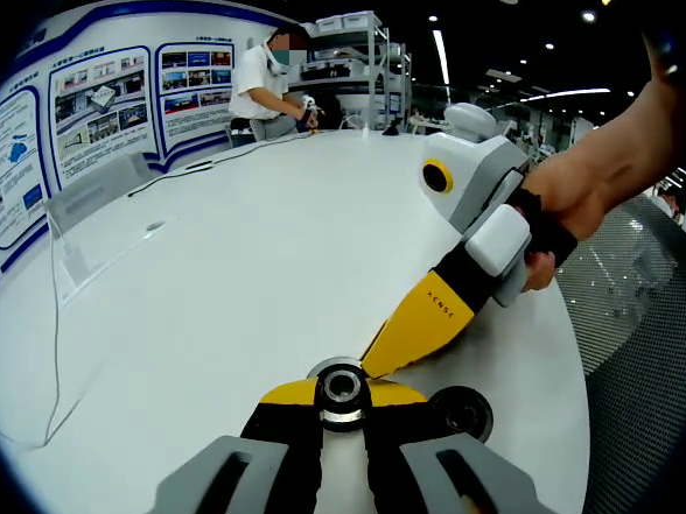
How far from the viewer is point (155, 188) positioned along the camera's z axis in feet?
1.986

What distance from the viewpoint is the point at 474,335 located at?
16.5cm

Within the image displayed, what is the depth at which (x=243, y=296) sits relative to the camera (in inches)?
8.11

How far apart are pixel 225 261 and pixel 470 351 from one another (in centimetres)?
25.1

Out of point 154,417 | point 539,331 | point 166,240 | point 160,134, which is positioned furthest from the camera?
point 160,134

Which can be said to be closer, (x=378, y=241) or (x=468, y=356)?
(x=468, y=356)

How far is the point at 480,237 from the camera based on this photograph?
0.102 meters

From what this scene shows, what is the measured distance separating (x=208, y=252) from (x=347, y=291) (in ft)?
0.591

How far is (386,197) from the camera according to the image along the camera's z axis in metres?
0.398

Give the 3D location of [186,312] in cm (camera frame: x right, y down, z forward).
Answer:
(-14.1, 4.9, 18.6)

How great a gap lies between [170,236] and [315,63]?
2.569 meters

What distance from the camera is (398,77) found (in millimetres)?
2812

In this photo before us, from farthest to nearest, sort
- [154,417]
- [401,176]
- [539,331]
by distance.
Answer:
1. [401,176]
2. [539,331]
3. [154,417]

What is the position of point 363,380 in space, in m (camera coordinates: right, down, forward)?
(0.010, 0.062, 0.114)

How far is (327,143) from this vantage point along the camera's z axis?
36.67 inches

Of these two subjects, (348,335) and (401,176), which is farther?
(401,176)

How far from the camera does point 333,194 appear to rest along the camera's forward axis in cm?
41.4

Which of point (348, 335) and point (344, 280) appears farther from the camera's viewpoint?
point (344, 280)

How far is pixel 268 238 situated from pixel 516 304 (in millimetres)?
281

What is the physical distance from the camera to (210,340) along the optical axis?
16.3 cm

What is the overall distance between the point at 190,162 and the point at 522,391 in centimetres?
260.0

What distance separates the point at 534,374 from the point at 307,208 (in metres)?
0.347

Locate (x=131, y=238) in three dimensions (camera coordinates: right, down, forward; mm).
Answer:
(-375, -38, 320)
